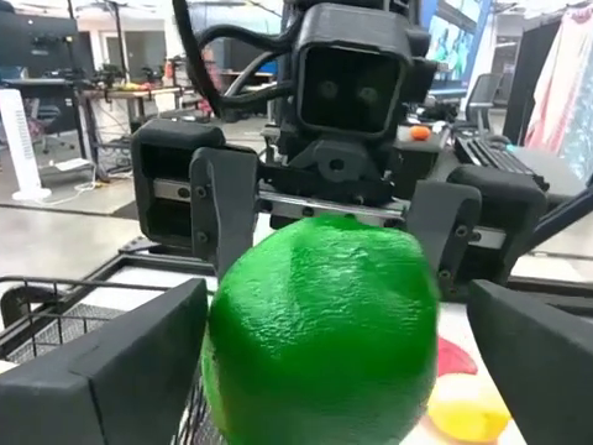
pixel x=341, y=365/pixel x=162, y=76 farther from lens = pixel x=162, y=76
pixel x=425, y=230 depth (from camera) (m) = 0.167
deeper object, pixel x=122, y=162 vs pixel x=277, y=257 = pixel x=122, y=162
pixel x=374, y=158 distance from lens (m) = 0.189
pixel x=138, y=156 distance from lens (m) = 0.180
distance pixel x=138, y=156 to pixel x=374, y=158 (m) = 0.108
